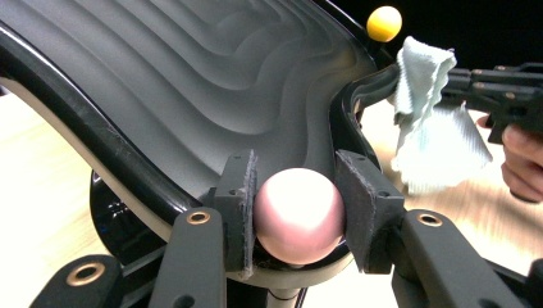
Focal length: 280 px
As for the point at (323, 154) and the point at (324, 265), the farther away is the point at (323, 154).
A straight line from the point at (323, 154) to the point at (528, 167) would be 19 cm long.
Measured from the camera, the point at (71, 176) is 27 cm away.
